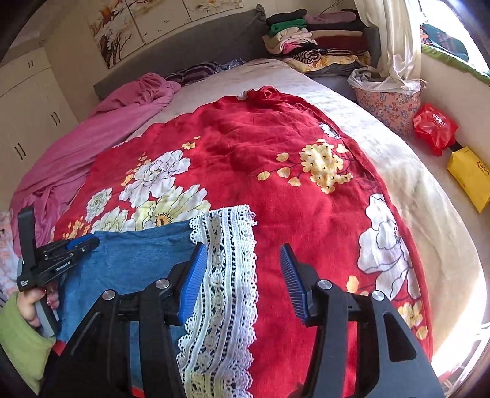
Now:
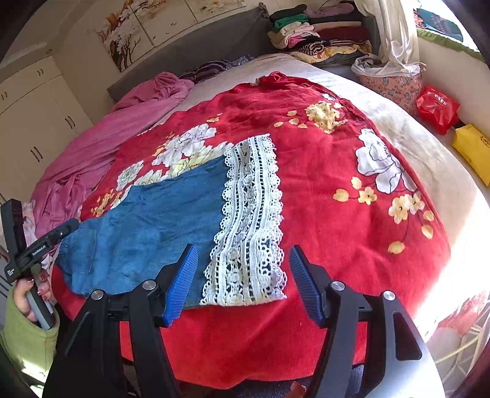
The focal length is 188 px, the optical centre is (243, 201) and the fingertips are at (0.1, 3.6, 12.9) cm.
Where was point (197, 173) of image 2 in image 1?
[159, 241]
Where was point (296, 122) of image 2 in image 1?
[287, 173]
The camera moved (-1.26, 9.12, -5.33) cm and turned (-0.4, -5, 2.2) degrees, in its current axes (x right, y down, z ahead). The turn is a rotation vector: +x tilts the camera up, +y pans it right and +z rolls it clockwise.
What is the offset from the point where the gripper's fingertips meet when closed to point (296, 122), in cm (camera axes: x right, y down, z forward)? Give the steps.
Match in image 1: (287, 173)
Lens distortion: too large to triangulate
Depth ≈ 28.1 cm
Right of the camera ≈ 8.8 cm
Down from the camera ≈ -13.0 cm
Offset = (right, down, depth) - fingertips = (8.8, -13.0, 28.1) - (0.1, 3.6, 12.9) = (8.7, -16.6, 15.2) cm
Between the fingers? no
